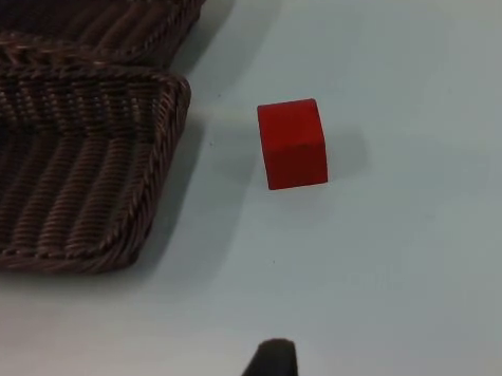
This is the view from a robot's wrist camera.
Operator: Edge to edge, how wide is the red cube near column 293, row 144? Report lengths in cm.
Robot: Approximately 4.7 centimetres.
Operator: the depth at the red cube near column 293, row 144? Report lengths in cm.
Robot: Roughly 47.7 centimetres.
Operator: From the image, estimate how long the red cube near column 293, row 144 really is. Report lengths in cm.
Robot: Approximately 6.7 centimetres.
